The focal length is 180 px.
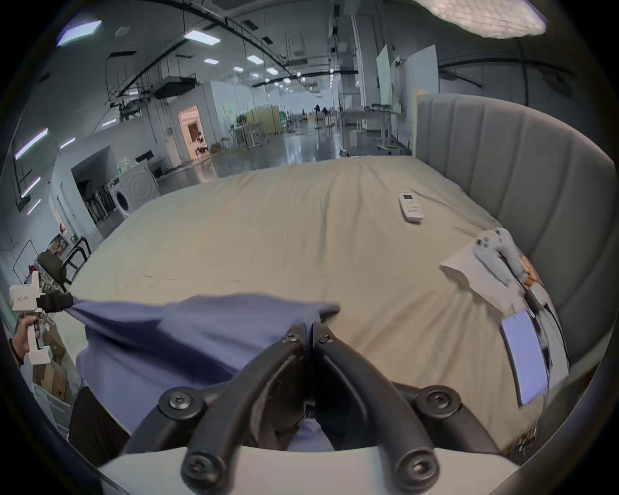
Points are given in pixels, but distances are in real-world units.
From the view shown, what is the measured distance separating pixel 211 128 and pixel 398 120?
20.585 feet

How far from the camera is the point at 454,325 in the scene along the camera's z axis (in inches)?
7.99

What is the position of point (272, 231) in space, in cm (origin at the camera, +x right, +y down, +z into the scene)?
(-9.0, -4.1, 44.4)

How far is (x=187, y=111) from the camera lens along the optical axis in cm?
468.4

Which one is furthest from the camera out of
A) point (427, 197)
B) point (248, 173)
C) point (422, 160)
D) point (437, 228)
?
point (248, 173)

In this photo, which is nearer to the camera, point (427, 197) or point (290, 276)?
point (290, 276)

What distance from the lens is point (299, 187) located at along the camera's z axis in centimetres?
62.7

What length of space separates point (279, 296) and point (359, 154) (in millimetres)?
3087

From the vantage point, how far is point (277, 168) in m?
0.882

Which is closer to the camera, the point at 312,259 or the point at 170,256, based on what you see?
the point at 312,259

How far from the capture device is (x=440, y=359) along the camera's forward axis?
0.569 feet

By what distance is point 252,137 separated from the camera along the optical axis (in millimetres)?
5027

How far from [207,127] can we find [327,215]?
7.568m

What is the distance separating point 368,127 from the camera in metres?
4.603

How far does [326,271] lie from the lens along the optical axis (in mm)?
326

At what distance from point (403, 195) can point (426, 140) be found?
0.457 metres

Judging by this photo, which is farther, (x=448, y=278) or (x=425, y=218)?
(x=425, y=218)

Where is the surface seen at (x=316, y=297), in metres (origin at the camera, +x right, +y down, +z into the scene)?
(0.011, 0.081, 0.288)

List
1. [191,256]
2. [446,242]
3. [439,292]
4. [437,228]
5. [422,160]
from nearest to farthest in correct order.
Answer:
[439,292] < [446,242] < [437,228] < [191,256] < [422,160]

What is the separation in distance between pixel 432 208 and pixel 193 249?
0.667 m

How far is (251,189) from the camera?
69.1cm

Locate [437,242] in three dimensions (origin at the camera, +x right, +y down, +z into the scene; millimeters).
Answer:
(275, -11, 334)

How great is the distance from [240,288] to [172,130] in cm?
847.7
